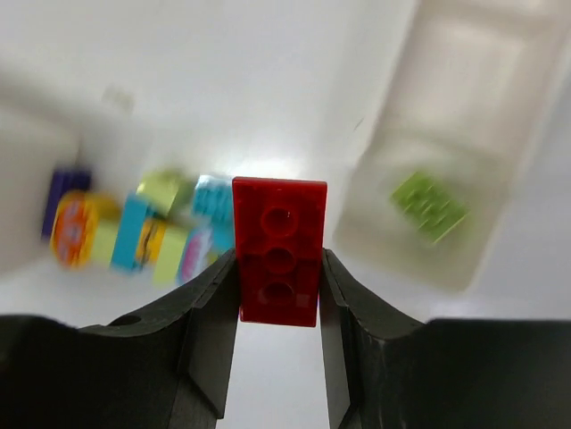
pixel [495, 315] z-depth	27.6cm
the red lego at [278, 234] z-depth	12.4cm
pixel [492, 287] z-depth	27.3cm
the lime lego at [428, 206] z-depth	24.4cm
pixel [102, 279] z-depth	32.4cm
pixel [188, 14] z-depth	28.2cm
